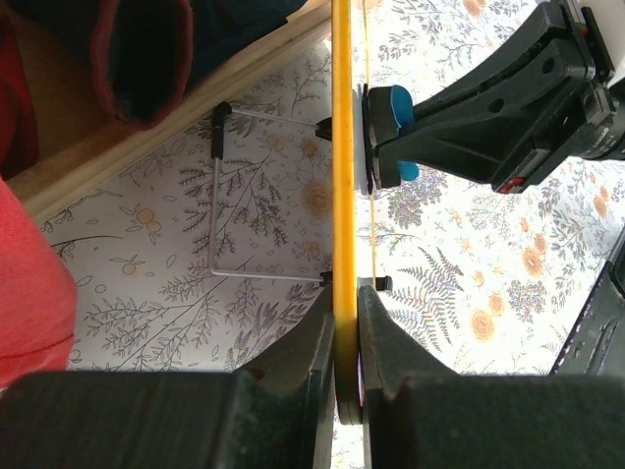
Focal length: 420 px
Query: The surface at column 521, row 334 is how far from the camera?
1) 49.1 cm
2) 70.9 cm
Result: 1)
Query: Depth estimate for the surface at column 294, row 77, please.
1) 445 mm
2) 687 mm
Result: 1)
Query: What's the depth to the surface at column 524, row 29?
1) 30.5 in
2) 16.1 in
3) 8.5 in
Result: 3)
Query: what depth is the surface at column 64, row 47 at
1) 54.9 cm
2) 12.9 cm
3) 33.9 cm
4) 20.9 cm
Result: 3)
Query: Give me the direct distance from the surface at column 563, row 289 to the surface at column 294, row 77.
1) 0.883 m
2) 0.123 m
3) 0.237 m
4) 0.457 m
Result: 4)
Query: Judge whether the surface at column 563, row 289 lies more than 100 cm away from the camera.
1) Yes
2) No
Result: 2)
